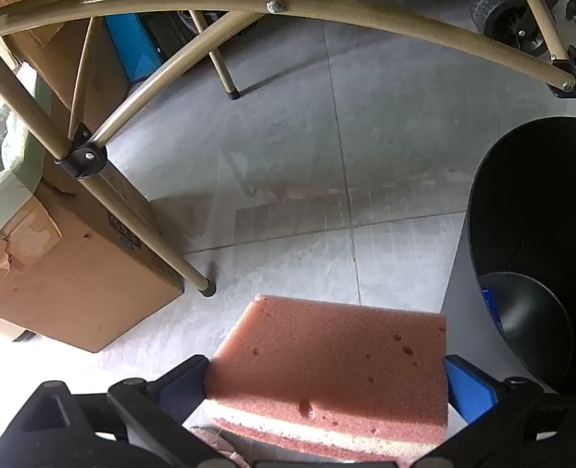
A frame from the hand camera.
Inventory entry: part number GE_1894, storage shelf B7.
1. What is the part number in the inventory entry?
The part number is GE_1894.
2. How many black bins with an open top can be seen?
One
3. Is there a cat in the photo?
No, there is no cat in the photo.
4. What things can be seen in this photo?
There is a pink block held in a black gripper, a black bin, cardboard boxes, tan metal legs with black joints, part of a wheel and a grey tiled floor.
5. Is the pink rectangular sponge located at x=335, y=354 at a shallower depth than the point at x=322, y=181?
Yes.
